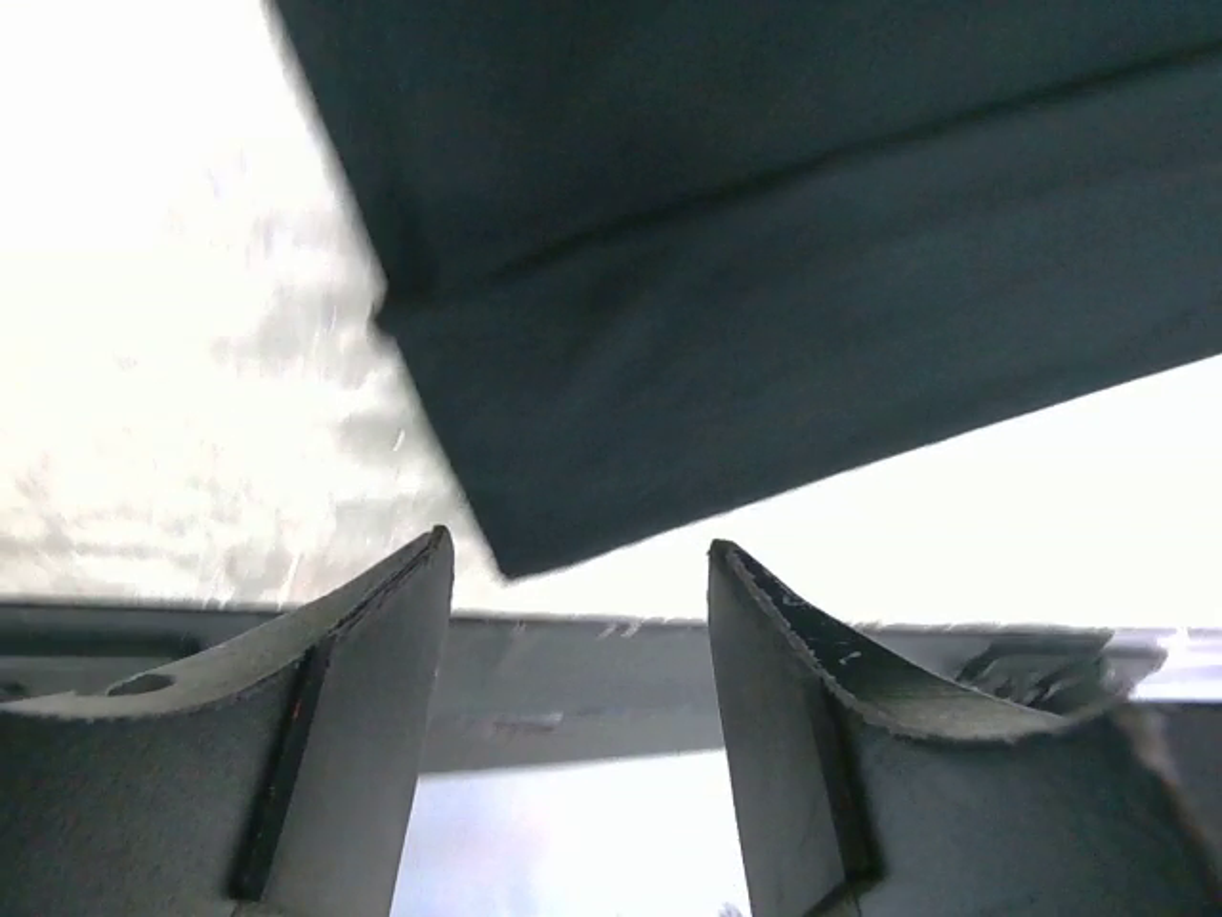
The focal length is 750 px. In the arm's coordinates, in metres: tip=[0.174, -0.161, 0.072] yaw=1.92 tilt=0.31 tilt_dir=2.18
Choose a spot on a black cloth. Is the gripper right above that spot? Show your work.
Black cloth: at (718, 256)
Spot straight below the gripper: (511, 352)
Offset right in the picture ~ 0.055 m
Offset up in the picture ~ 0.020 m
Picture right, in the arm's axes = (cos(yaw), sin(yaw)) = (cos(1.92), sin(1.92)) = (-0.342, 0.940)
Picture up, in the arm's axes = (-sin(yaw), cos(yaw)) = (-0.940, -0.342)
Move = offset right * picture right + offset up * picture up = 0.055 * (-0.342, 0.940) + 0.020 * (-0.940, -0.342) = (-0.038, 0.045) m
Goal = tip + move = (0.174, -0.161) + (-0.038, 0.045) = (0.136, -0.116) m
Length of the move = sqrt((-0.038)**2 + 0.045**2) = 0.059 m
Lined up (within 0.02 m)? 0.059 >= 0.02, so no
